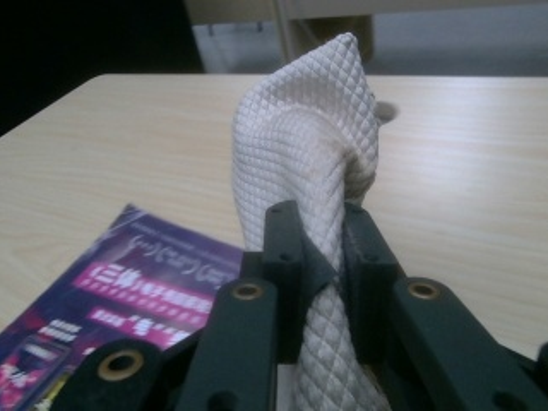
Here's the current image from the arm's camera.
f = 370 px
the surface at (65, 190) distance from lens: 16.3 inches
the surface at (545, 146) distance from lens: 11.6 inches
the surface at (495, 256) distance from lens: 9.2 inches
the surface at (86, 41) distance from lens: 35.2 inches
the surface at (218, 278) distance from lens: 10.5 inches
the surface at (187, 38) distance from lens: 50.5 inches
